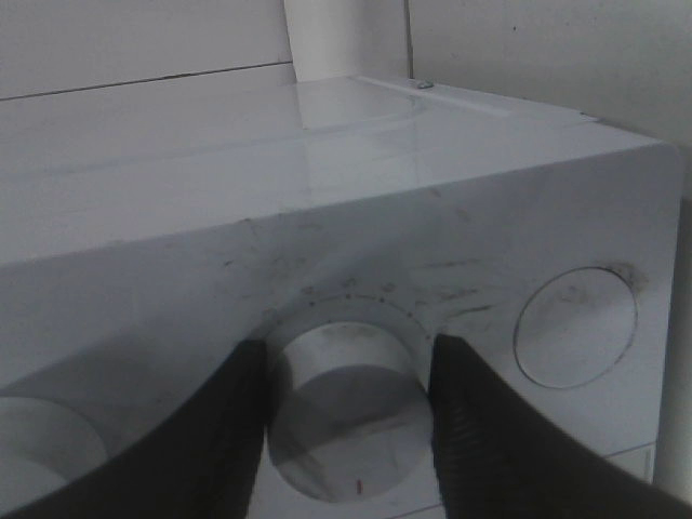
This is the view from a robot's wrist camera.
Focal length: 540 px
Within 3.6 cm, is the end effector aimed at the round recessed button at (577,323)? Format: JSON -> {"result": false}
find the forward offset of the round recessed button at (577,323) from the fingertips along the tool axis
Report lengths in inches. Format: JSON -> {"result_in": 0.8}
